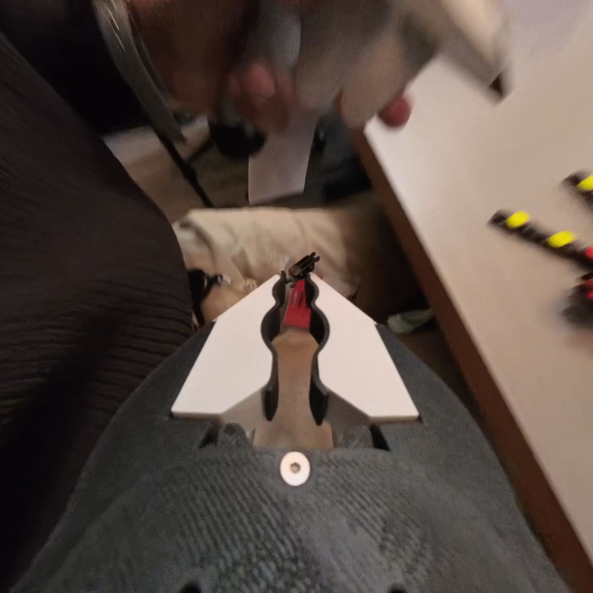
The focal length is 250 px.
Which is nearer in depth, the surface at (215, 365) or the surface at (544, 381)? Reply in plain English. -> Comparing the surface at (215, 365) and the surface at (544, 381), the smaller distance from the camera belongs to the surface at (215, 365).
depth from camera for the surface at (174, 106)
Reply in plain English. -> The camera is separated from the surface at (174, 106) by 16.7 centimeters.
Camera-to-surface at (224, 449) range? Reply in plain English. -> The depth of the surface at (224, 449) is 5.3 centimeters.
Compare the depth of the surface at (103, 402) and the surface at (332, 55); which is closer to the camera? Reply in plain English. -> When the surface at (103, 402) and the surface at (332, 55) are compared by distance to the camera, the closer is the surface at (332, 55).
Distance from the surface at (406, 62) to the surface at (544, 381)? Reply in plain English. -> The 3D distance between the surface at (544, 381) and the surface at (406, 62) comes to 17.2 centimeters.
Can you tell how far the surface at (406, 62) is from the camera? Reply in plain English. -> The surface at (406, 62) has a depth from the camera of 11.9 centimeters.
